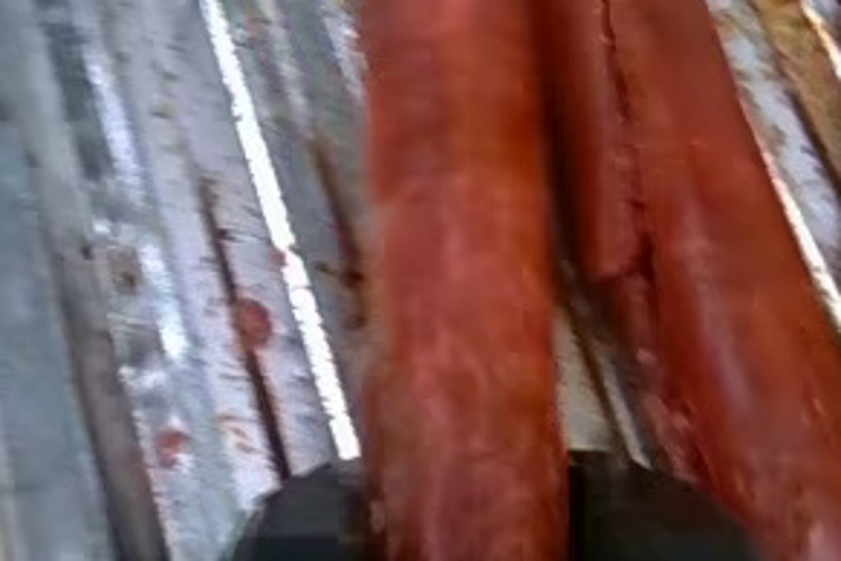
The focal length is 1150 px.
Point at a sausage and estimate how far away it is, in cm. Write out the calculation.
Location: (460, 429)
Edge pixels: (367, 463), (566, 448)
Apparent span = sqrt((566 - 367)^2 + (463 - 448)^2) = 200 px
Actual span ≈ 1.6 cm
Distance from the camera = focal length * actual span / apparent span = 1150 * 1.6 / 200 = 9.2 cm
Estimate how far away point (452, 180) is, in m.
0.10
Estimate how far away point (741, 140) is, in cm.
10.5
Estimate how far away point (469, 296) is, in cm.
9.5
